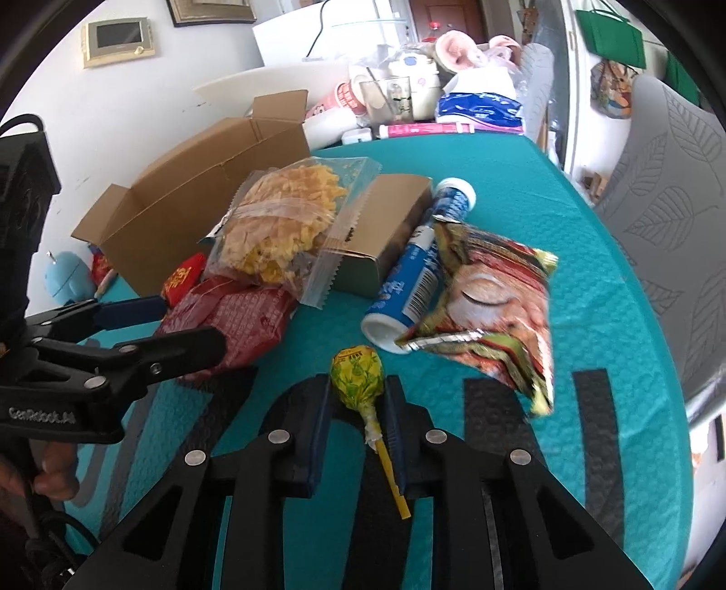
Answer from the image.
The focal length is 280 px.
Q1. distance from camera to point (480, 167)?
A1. 26 cm

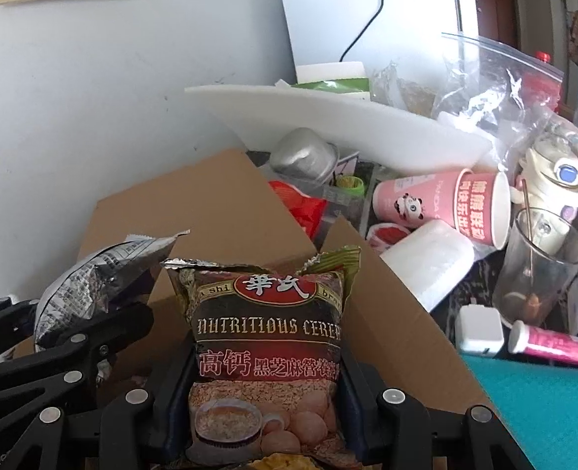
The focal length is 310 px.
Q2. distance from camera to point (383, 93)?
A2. 44 cm

